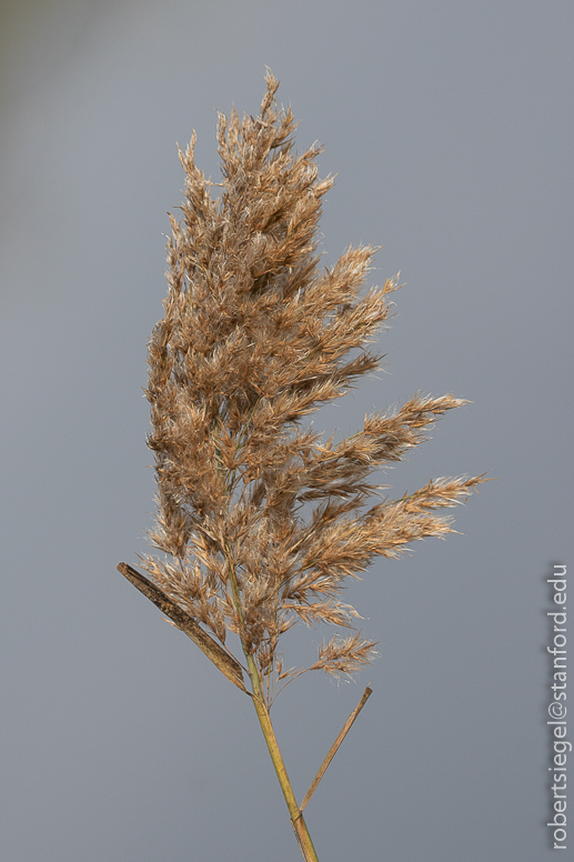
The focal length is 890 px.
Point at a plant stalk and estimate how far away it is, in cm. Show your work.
Pixel: (270, 734)
Edges: (225, 545), (308, 861)
Apparent size = sqrt((308 - 225)**2 + (861 - 545)**2) = 327 px
Actual size ~ 15.0 cm
Distance from the camera = focal length * actual size / apparent size = 890 * 15.0 / 327 = 40.8 cm
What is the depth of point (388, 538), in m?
0.408
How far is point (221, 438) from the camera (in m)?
0.423
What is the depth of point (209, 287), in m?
0.422
